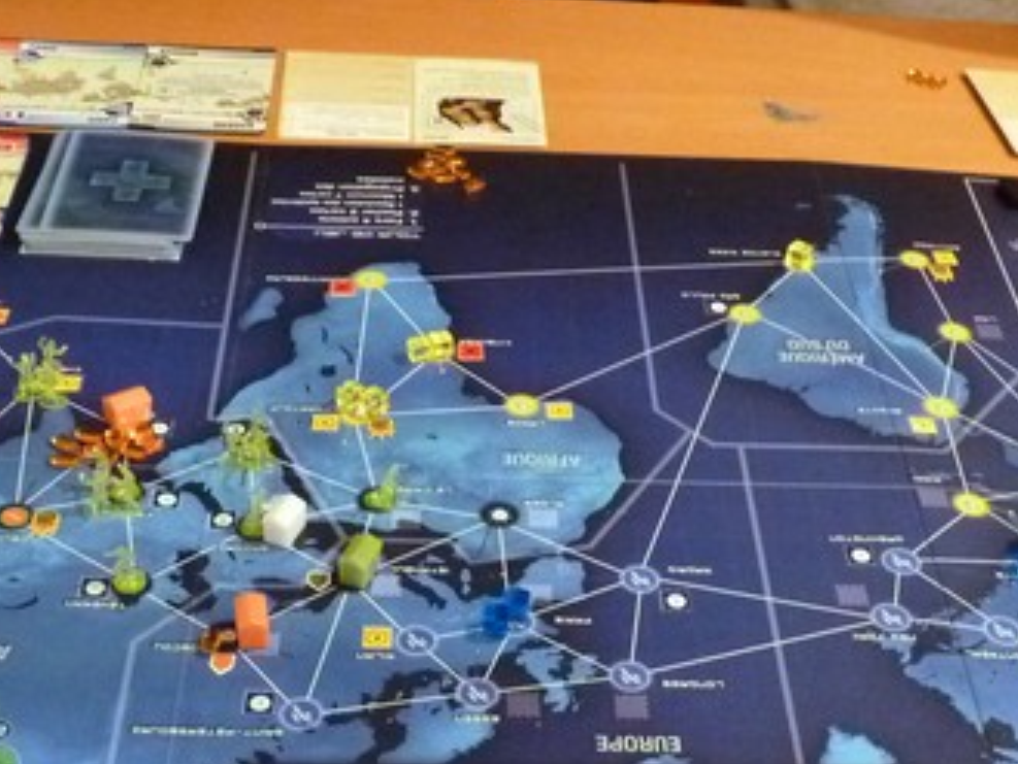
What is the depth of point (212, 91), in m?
0.89
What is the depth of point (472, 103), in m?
0.89
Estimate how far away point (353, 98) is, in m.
0.89
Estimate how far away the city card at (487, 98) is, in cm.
89.0
